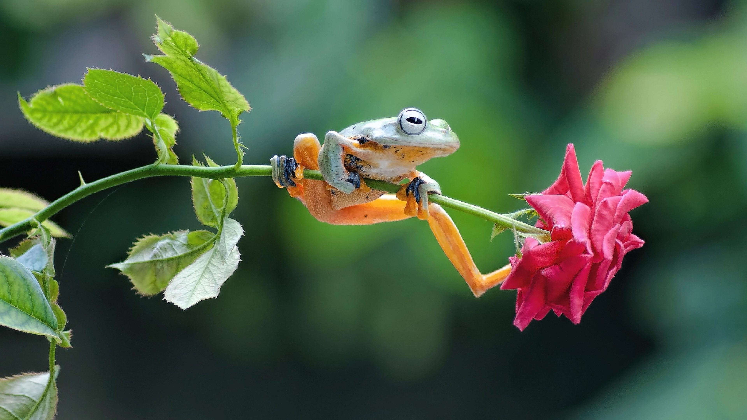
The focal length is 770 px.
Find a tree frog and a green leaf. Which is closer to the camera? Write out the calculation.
Tree frog: pixel (380, 164), depth ≈ 22.9 cm
Green leaf: pixel (76, 114), depth ≈ 27.3 cm
Compare the depths: 22.9 < 27.3
Closer: tree frog
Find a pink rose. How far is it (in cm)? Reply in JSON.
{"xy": [574, 243], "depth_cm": 21.0}
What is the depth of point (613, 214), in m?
0.21
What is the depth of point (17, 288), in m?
0.22
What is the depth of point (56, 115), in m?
0.27
